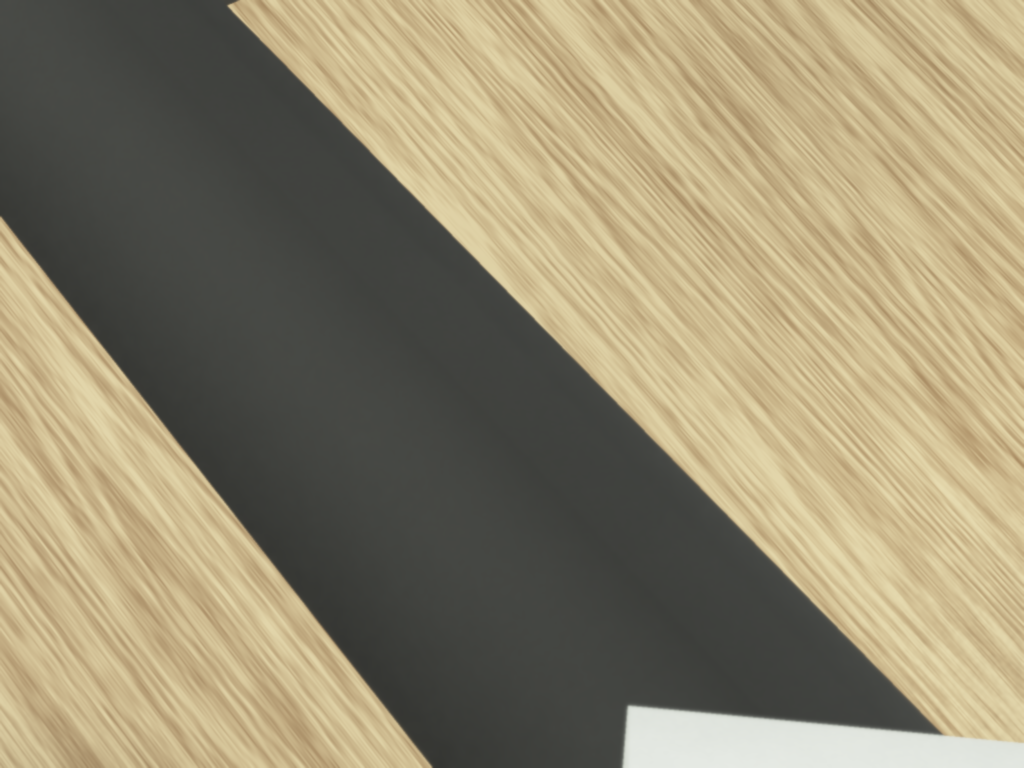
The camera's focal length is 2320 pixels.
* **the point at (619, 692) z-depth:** 271 millimeters.
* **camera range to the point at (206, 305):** 325 millimeters.
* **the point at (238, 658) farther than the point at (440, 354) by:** 323 millimeters.
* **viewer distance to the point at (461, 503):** 292 millimeters.
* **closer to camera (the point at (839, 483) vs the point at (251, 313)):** The point at (251, 313).
